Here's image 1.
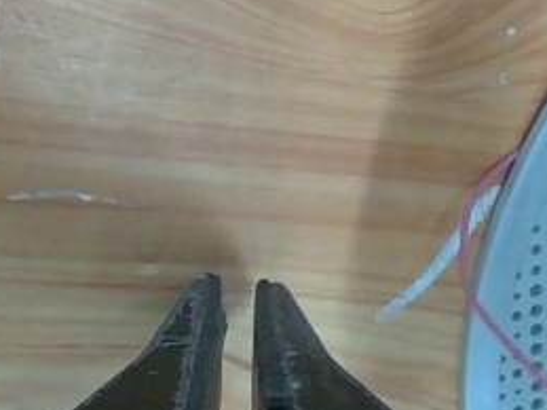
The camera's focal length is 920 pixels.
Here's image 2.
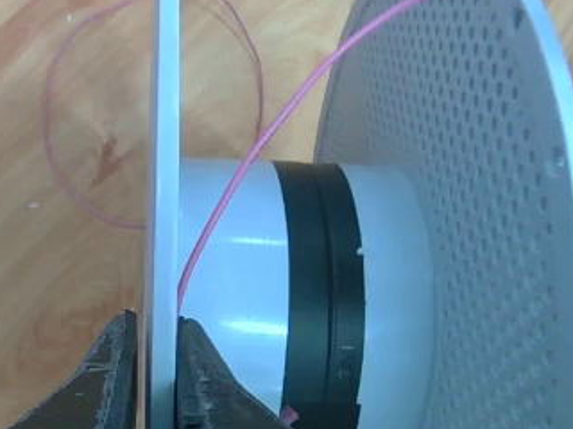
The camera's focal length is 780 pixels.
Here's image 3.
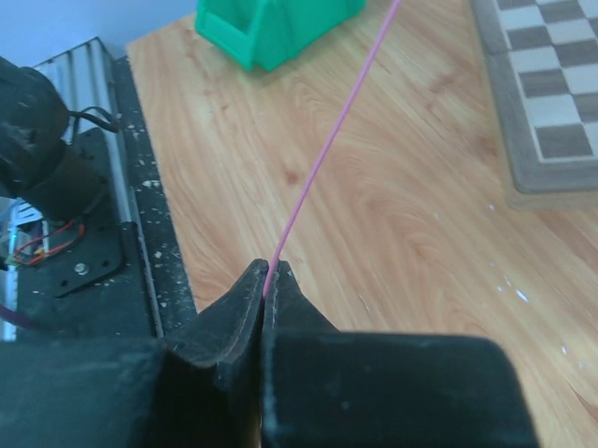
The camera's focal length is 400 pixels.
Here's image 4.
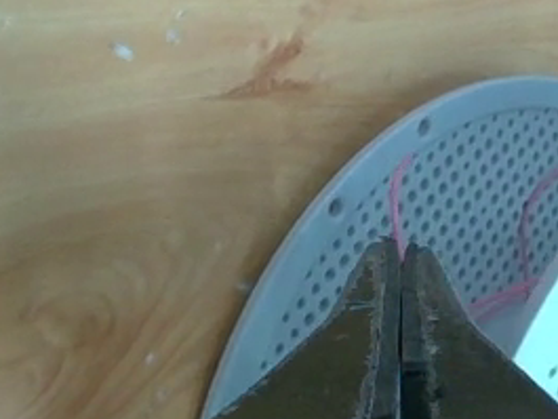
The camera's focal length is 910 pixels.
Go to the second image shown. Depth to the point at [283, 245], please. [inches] roughly 6.7 inches
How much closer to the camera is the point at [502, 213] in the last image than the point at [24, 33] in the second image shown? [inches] 3.3 inches
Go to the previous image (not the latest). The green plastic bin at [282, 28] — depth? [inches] roughly 15.9 inches
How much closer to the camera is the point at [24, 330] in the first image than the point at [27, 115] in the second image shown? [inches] 6.4 inches
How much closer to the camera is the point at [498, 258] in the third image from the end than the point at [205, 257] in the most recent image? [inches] 1.5 inches
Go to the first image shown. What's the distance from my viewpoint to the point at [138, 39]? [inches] roughly 5.2 inches
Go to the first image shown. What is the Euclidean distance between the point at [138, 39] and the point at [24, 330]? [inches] roughly 1.9 inches
